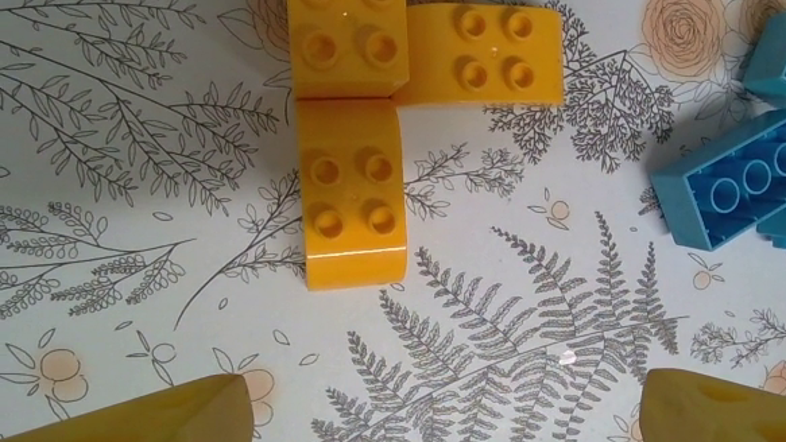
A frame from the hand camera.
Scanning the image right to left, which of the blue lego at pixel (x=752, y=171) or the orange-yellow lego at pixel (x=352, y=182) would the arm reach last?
the orange-yellow lego
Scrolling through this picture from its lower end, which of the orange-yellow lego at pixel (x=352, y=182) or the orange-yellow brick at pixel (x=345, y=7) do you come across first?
the orange-yellow lego
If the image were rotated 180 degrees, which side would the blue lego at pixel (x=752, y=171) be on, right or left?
left
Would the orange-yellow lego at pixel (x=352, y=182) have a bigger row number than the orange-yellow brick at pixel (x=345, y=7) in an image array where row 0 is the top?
yes
